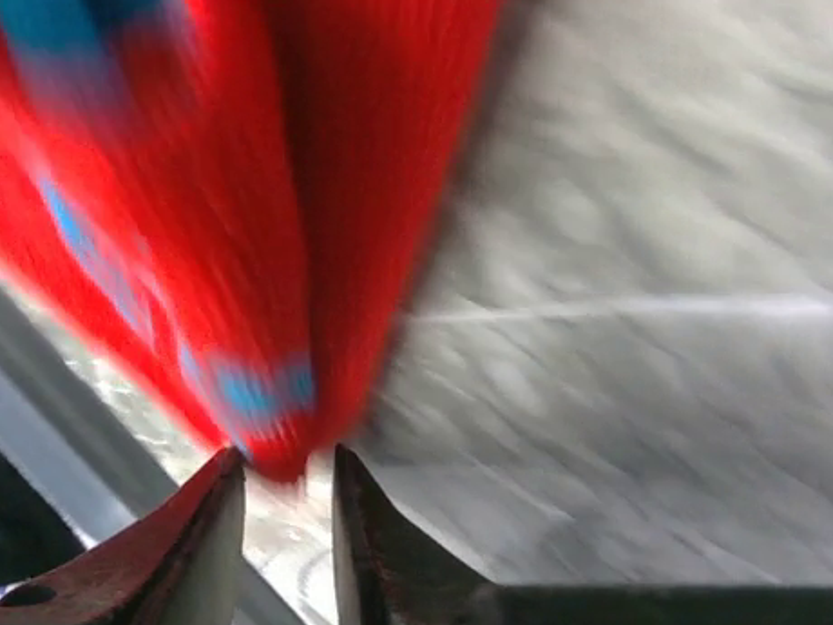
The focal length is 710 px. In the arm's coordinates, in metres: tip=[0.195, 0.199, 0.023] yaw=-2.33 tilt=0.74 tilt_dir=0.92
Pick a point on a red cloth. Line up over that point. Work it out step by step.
Red cloth: at (263, 198)
Spot straight below the gripper: (286, 465)
Gap right in the image ≈ 0.001 m
Gap up in the image ≈ 0.071 m
Image right, in the arm's axes = (cos(yaw), sin(yaw)) = (cos(-2.33), sin(-2.33)) = (-0.688, -0.725)
Image up, in the arm's axes = (-sin(yaw), cos(yaw)) = (0.725, -0.688)
Move = gap right * image right + gap up * image up = 0.001 * (-0.688, -0.725) + 0.071 * (0.725, -0.688) = (0.051, -0.050) m
Goal = tip + move = (0.195, 0.199) + (0.051, -0.050) = (0.246, 0.149) m
Distance to move = sqrt(0.051^2 + (-0.050)^2) = 0.071 m
Lined up before moving (within 0.02 m)? 0.071 >= 0.02, so no
